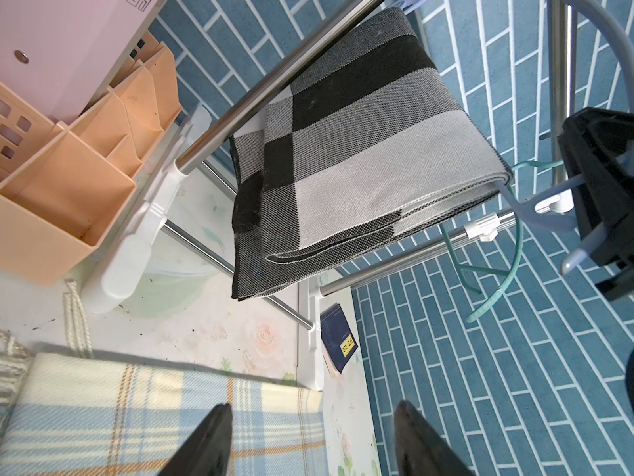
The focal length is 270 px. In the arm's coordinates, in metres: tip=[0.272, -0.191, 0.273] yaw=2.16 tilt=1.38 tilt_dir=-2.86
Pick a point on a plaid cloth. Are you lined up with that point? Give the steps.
Plaid cloth: pixel (364, 157)
Going straight down, the gripper lands at: (28, 464)
Offset right in the picture ≈ 0.055 m
Offset up in the picture ≈ 0.224 m
Picture right, in the arm's axes = (cos(yaw), sin(yaw)) = (cos(2.16), sin(2.16)) = (-0.556, 0.831)
Picture up, in the arm's axes = (-sin(yaw), cos(yaw)) = (-0.831, -0.556)
Move = offset right × picture right + offset up × picture up = 0.055 × (-0.556, 0.831) + 0.224 × (-0.831, -0.556) = (-0.217, -0.079) m
Goal = tip + move = (0.272, -0.191) + (-0.217, -0.079) = (0.055, -0.270) m
Length of the move = √((-0.217)² + (-0.079)²) = 0.231 m
Lined up (within 0.02 m)? 0.231 ≥ 0.02, so no
